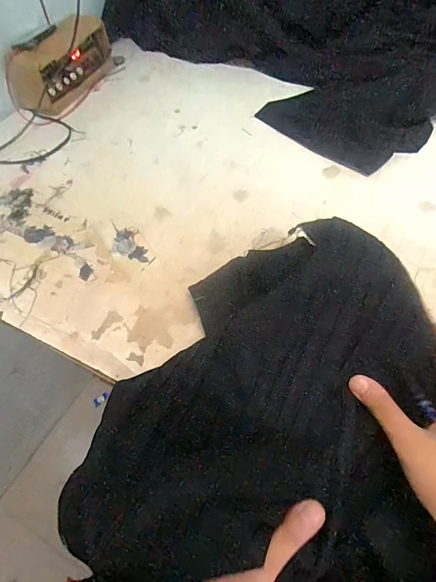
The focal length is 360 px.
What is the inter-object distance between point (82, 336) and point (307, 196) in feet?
1.064

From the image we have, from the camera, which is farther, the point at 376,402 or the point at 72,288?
the point at 72,288

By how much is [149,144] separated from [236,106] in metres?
0.159

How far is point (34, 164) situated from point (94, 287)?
259 mm

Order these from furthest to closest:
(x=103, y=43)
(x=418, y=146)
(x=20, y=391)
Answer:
1. (x=20, y=391)
2. (x=103, y=43)
3. (x=418, y=146)

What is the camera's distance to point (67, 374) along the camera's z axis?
1.034m

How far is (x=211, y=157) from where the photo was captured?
525 millimetres

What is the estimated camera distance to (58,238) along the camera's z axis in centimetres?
45.9

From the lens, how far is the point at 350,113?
54.6cm

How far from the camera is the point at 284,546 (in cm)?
21.1

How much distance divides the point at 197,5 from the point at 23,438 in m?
1.097

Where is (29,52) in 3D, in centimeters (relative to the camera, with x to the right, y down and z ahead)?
(-29.1, -36.9, 56.3)

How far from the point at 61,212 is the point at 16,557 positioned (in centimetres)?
108.1

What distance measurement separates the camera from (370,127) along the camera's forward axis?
523 mm

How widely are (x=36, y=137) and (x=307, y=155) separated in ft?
1.402

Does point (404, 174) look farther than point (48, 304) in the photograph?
Yes

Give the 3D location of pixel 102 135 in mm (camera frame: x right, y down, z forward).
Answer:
(-181, -244, 571)

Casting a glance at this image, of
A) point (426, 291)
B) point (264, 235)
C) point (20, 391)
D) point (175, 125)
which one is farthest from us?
point (20, 391)

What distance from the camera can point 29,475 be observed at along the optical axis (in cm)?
103.5

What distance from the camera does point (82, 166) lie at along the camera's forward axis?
0.535 meters

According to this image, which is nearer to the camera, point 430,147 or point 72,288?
point 72,288

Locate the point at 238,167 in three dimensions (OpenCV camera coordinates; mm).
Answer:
(29, -173, 509)

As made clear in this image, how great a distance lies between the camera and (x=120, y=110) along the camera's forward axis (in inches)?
23.80
